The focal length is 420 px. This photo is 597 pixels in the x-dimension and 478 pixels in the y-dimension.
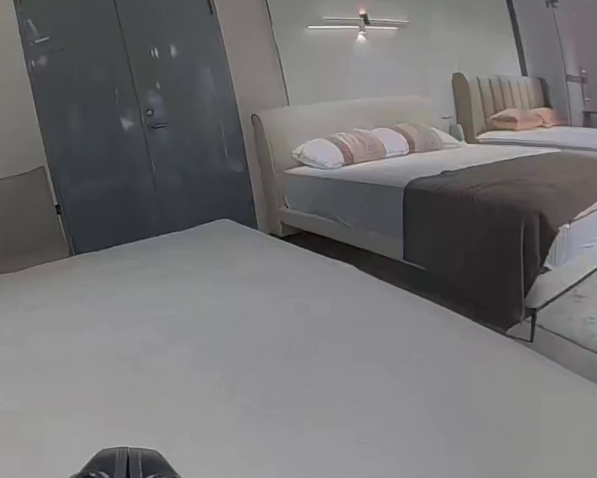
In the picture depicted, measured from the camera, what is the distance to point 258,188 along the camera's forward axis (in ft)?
10.736

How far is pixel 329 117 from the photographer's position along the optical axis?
3225 millimetres

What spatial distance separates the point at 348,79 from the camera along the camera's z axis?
3508 millimetres

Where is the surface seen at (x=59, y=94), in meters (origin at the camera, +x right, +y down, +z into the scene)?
(-1.528, -1.021, 2.413)

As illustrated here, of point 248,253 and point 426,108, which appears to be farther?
point 426,108

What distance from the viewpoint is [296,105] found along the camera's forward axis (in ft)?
10.803

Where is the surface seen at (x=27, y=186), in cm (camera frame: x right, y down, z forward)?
(-133.4, -29.0, 179.4)

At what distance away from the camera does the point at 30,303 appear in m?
0.838

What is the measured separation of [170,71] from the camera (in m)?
2.786

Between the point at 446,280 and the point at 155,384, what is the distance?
4.954 feet

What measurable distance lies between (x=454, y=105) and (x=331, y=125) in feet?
5.854

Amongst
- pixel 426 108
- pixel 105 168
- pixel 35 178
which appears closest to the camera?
pixel 35 178

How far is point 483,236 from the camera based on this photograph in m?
1.573

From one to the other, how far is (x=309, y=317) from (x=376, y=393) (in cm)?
22.8

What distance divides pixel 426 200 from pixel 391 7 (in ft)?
8.966

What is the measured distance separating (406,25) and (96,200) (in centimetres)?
325.4

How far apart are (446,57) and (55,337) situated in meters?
4.471

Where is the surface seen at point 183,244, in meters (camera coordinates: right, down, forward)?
(-0.341, 0.016, 1.229)

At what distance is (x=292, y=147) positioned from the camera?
3.070 metres

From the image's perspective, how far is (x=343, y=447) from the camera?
1.297 ft

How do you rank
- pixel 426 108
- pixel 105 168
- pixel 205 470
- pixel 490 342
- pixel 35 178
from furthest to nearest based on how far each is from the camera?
1. pixel 426 108
2. pixel 105 168
3. pixel 35 178
4. pixel 490 342
5. pixel 205 470

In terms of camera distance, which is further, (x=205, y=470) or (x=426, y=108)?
(x=426, y=108)

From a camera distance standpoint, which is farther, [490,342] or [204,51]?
[204,51]
